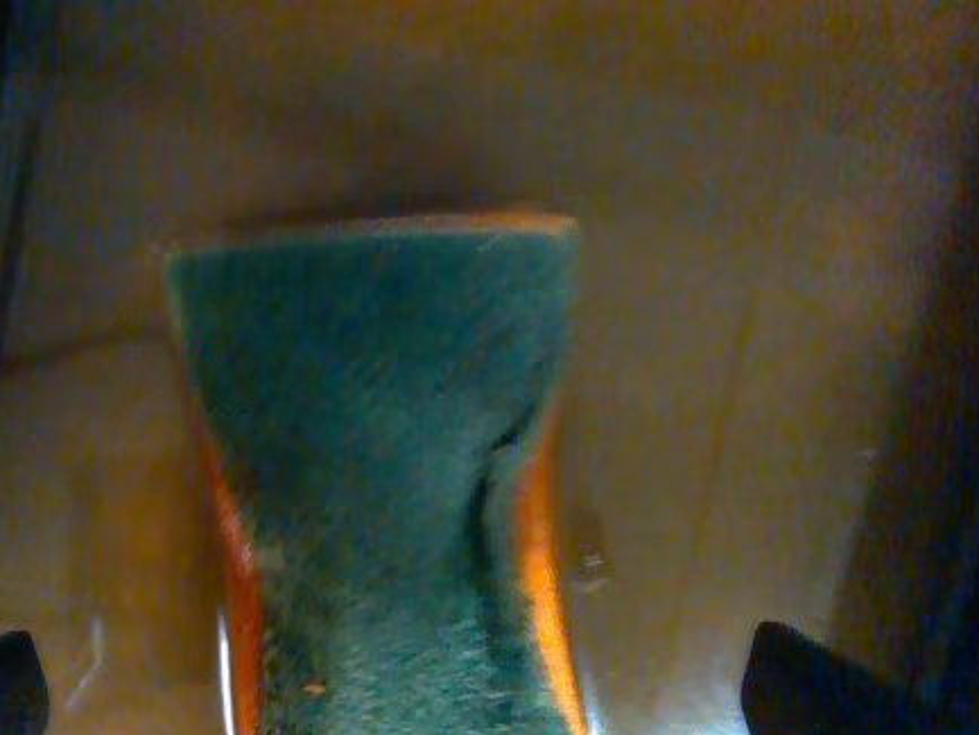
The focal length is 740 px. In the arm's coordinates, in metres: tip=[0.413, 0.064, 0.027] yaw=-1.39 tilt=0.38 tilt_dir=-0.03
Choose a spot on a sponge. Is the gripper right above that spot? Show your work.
Sponge: pixel (369, 331)
Going straight down, the gripper lands at: (383, 618)
Offset right in the picture ≈ -0.003 m
Offset up in the picture ≈ 0.044 m
Picture right, in the arm's axes = (cos(yaw), sin(yaw)) = (cos(-1.39), sin(-1.39)) = (0.180, -0.984)
Picture up, in the arm's axes = (-sin(yaw), cos(yaw)) = (0.984, 0.180)
Move = offset right * picture right + offset up * picture up = -0.003 * (0.180, -0.984) + 0.044 * (0.984, 0.180) = (0.043, 0.011) m
Goal = tip + move = (0.413, 0.064) + (0.043, 0.011) = (0.456, 0.075) m
Length of the move = sqrt(0.043^2 + 0.011^2) = 0.044 m
Lined up (within 0.02 m)? 0.044 >= 0.02, so no
